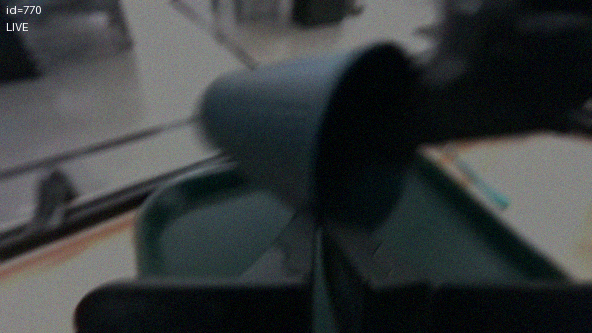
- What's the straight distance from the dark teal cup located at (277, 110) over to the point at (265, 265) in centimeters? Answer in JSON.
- {"value_cm": 6.8}
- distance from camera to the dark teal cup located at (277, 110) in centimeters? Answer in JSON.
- {"value_cm": 11.6}
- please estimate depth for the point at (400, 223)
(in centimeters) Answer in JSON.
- {"value_cm": 33.3}
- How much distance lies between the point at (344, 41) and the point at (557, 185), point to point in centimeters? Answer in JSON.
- {"value_cm": 295.1}
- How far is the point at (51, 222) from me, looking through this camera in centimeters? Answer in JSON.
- {"value_cm": 26.6}
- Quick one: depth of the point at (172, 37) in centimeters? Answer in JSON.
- {"value_cm": 271.7}
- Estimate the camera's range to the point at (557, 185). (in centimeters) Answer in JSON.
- {"value_cm": 41.3}
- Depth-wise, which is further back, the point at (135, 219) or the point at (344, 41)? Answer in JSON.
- {"value": "point at (344, 41)"}
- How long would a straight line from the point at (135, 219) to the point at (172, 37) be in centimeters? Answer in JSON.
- {"value_cm": 291.4}
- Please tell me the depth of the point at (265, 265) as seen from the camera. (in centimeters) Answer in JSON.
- {"value_cm": 6.3}
